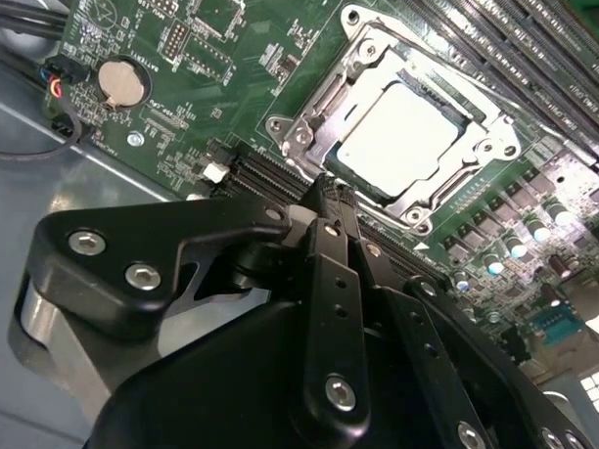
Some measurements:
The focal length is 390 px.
1. the depth at the spot at column 438, row 264, in cm?
21.9 cm
2. How far from the camera would you say the spot at column 236, row 187 is, in cm?
19.6 cm
3. I'm trying to figure out how much farther back the spot at column 85, row 169 is than the spot at column 33, row 441. Any idea, in cm?
7.9 cm
4. Check whether the distance from the camera to the spot at column 327, row 67 exceeds 12 cm. (yes/no)
Yes
5. the depth at the spot at column 234, row 273, in cm?
10.7 cm
6. Taking depth into account, what's the distance between the spot at column 33, row 441 and the spot at column 85, row 169, in cm?
12.0 cm
7. How far back from the lens is the spot at column 496, row 411, in cm?
8.7 cm
